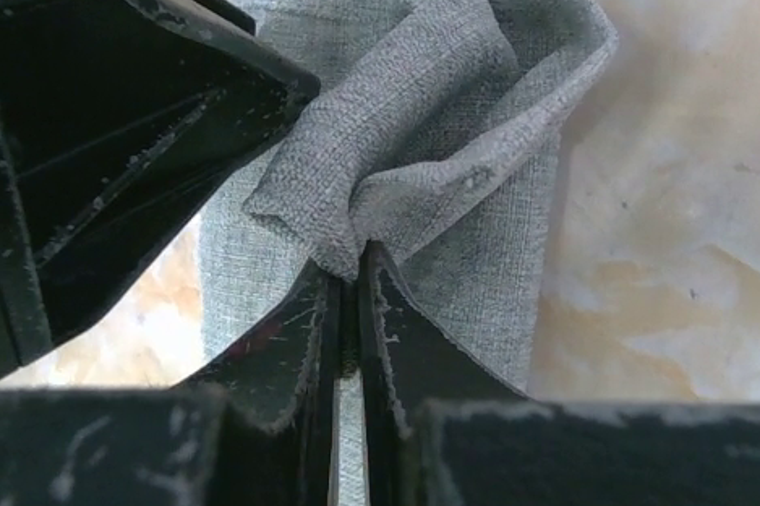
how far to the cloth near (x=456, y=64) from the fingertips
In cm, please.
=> 4.6 cm
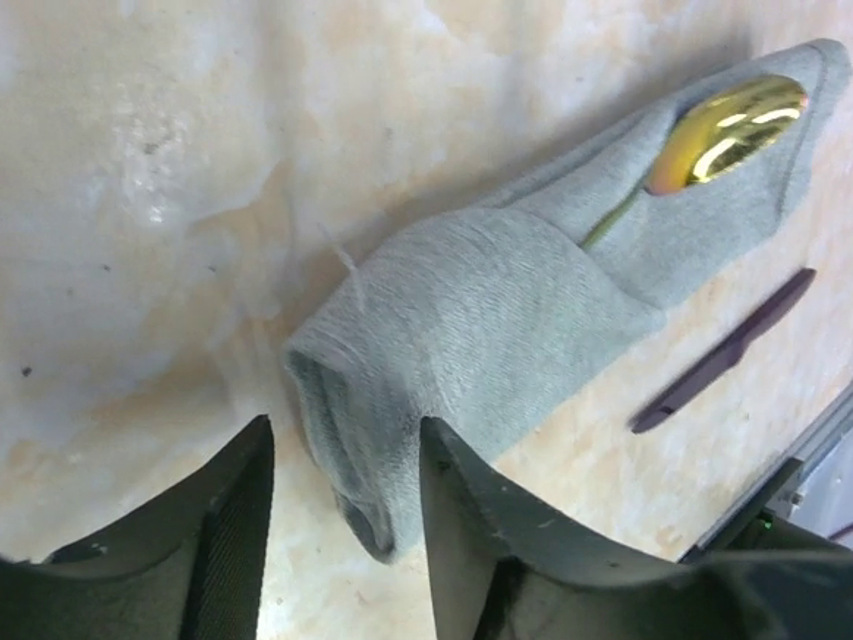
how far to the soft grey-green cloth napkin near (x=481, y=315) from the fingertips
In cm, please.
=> 4.4 cm
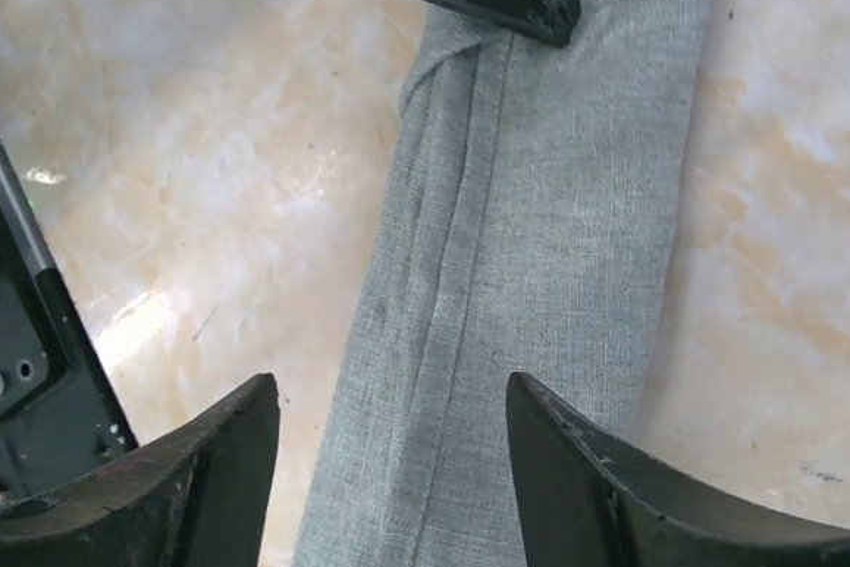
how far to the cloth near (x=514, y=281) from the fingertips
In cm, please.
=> 7.4 cm
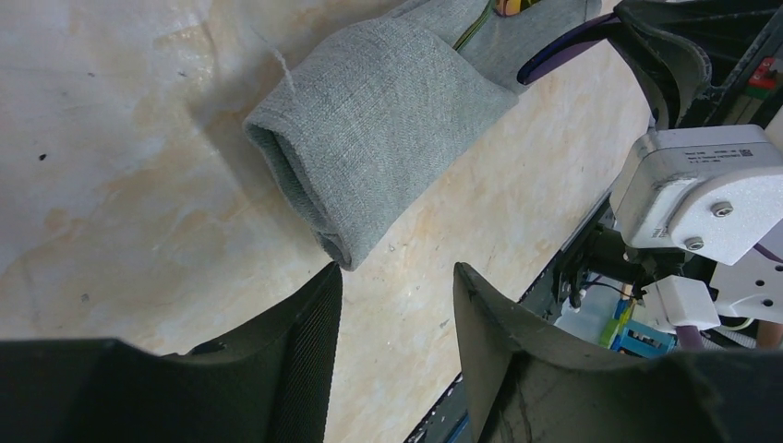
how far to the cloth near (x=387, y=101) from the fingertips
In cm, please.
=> 6.4 cm
